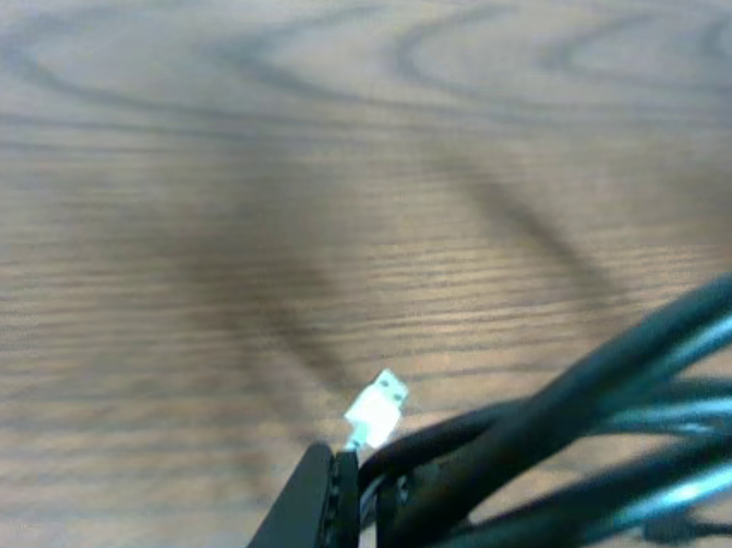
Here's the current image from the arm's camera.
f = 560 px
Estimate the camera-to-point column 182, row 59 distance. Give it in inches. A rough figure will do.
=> around 11 inches
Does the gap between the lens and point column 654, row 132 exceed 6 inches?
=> yes
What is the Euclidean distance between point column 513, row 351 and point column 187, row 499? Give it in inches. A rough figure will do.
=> around 6 inches
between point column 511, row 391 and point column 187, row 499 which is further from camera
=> point column 511, row 391
